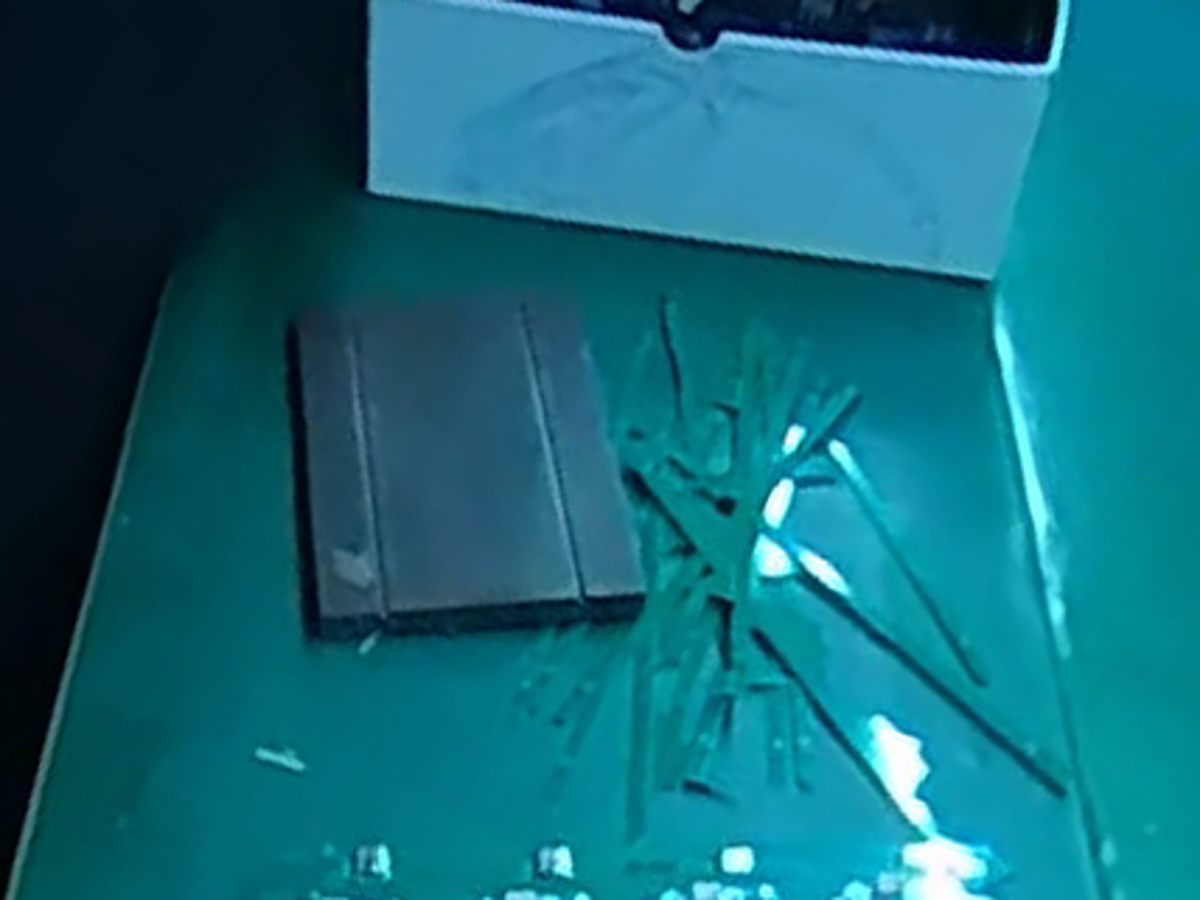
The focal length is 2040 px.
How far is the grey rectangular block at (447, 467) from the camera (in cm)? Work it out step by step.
Edge pixels: (296, 498), (629, 498)
Actual size ≈ 10.4 cm
Size in pixels = 629 - 296 = 333 px
Distance from the camera = focal length * actual size / size in pixels = 2040 * 10.4 / 333 = 63.7 cm
